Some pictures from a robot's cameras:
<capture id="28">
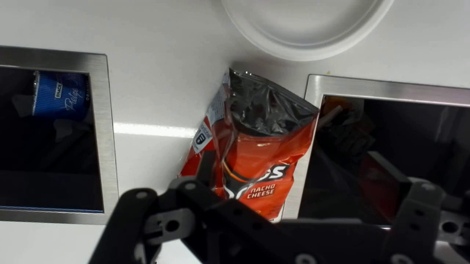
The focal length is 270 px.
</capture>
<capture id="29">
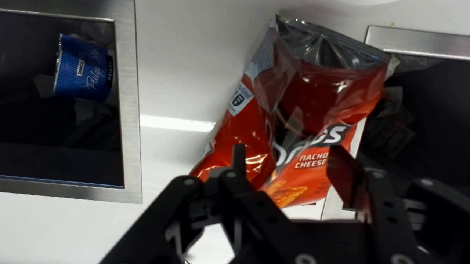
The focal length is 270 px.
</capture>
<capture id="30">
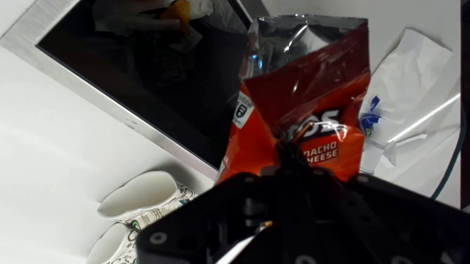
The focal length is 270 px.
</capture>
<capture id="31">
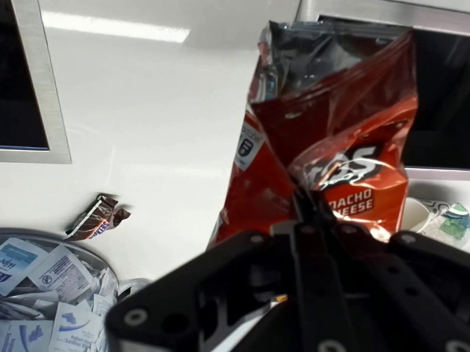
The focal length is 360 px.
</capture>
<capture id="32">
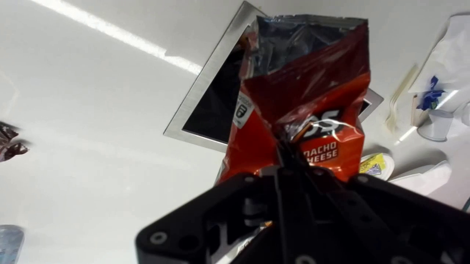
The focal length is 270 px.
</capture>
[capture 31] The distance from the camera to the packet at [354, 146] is 5.9 inches.
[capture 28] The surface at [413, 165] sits 20.9 inches from the camera.
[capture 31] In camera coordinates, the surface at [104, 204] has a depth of 15.3 inches.
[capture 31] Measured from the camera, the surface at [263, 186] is 6.2 inches away.
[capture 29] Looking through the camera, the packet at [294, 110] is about 5.7 inches away.
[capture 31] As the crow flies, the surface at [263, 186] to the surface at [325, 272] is 2.6 inches.
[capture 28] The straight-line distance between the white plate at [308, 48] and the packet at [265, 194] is 5.2 inches.
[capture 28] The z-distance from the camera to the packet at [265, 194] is 9.1 inches.
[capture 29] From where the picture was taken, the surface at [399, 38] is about 8.5 inches away.
